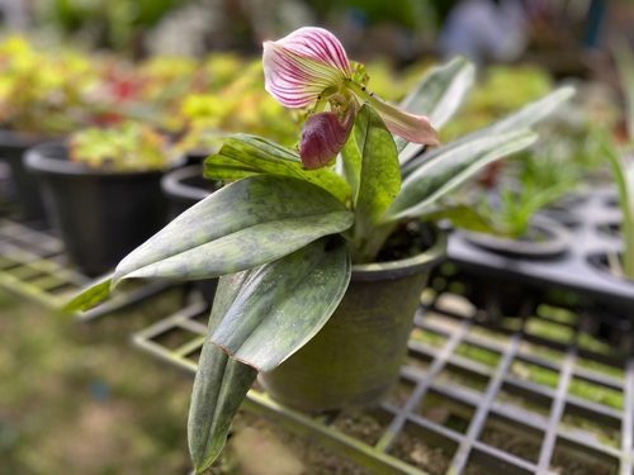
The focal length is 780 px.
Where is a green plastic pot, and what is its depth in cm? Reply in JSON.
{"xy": [358, 340], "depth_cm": 45.8}
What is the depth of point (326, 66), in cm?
38.5
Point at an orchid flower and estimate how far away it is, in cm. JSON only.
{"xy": [329, 94], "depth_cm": 39.7}
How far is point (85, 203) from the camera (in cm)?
64.7
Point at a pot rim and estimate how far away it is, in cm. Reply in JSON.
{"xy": [76, 169], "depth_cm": 64.6}
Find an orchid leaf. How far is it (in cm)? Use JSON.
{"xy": [237, 231], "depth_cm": 40.2}
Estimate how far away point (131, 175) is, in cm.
64.9
